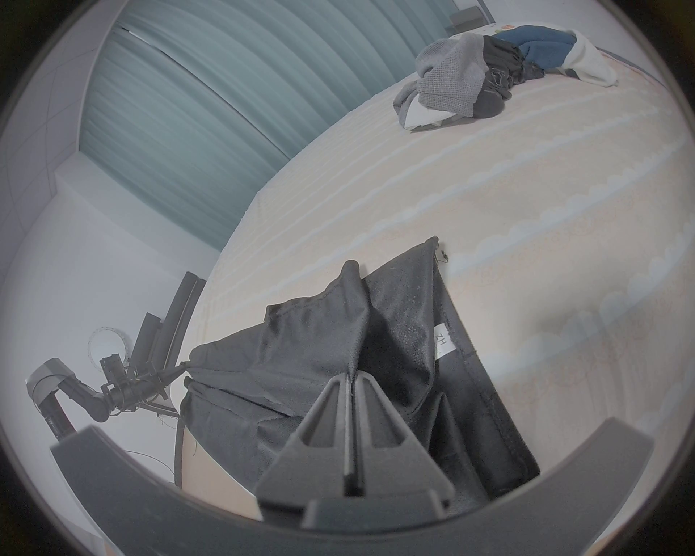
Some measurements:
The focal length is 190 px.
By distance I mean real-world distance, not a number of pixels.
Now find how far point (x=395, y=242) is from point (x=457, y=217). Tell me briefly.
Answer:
About 2.4 inches.
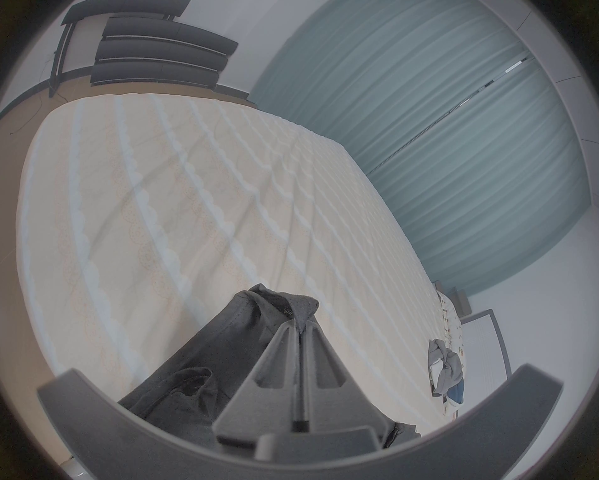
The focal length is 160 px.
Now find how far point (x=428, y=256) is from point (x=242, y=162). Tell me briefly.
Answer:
About 68.5 inches.
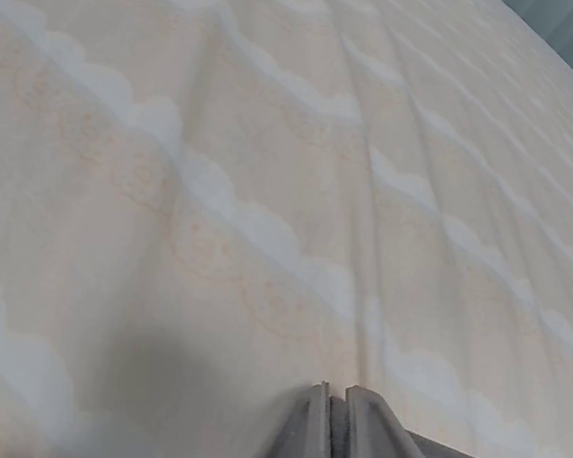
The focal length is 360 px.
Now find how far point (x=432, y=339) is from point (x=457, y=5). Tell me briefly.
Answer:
About 20.6 inches.
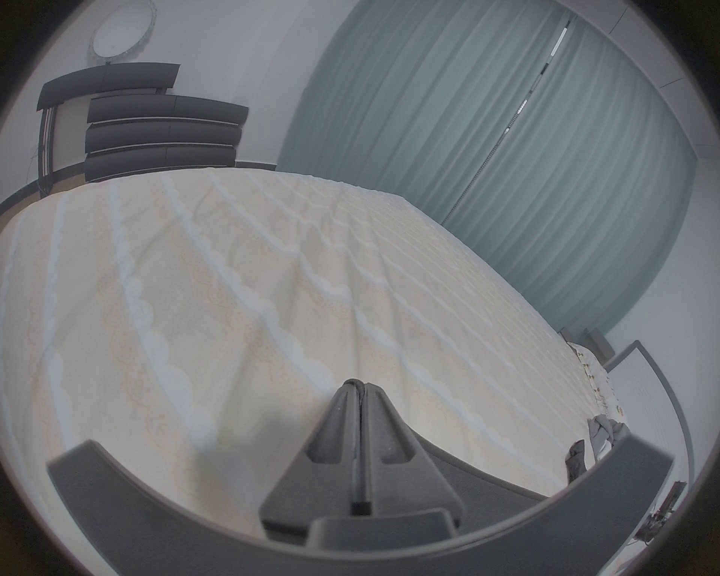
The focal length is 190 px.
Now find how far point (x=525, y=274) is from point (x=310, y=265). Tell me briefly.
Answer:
About 58.4 inches.
